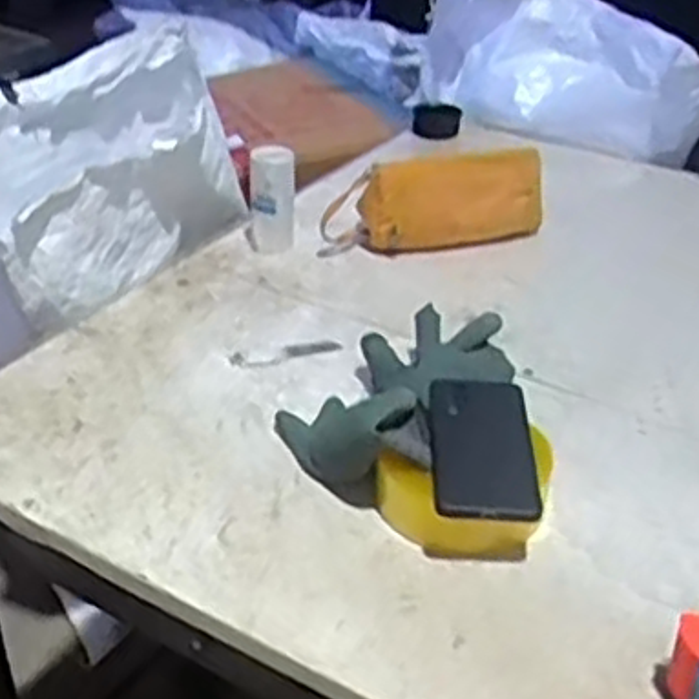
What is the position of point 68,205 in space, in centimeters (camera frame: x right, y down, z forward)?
(-27.9, -14.3, 103.3)

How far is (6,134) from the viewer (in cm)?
120.6

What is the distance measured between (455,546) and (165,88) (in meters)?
0.802

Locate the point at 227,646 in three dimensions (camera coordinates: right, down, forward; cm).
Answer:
(-8.4, 20.4, 71.1)

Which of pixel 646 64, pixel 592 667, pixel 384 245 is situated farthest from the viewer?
pixel 646 64

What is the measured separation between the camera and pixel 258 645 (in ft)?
2.324

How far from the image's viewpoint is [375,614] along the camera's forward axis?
727 mm

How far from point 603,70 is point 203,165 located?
34.46 inches

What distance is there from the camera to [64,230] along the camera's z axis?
3.432 ft

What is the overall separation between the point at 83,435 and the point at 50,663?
639 millimetres

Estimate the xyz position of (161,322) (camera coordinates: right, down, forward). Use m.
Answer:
(-0.191, -0.028, 1.057)

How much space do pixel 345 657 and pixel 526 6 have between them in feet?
4.440

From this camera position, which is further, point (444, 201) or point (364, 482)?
point (444, 201)

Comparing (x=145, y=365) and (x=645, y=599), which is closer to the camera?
(x=645, y=599)

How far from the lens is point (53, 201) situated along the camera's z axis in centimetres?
101.6

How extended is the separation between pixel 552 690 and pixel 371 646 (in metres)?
0.123

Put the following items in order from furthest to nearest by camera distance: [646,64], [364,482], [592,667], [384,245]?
[646,64], [384,245], [364,482], [592,667]

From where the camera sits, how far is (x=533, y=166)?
1276mm

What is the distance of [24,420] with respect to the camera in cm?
89.4

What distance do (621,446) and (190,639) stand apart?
1.365 ft

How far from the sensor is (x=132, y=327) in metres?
1.040

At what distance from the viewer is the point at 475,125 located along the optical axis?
1692mm

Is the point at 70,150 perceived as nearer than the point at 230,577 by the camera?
No
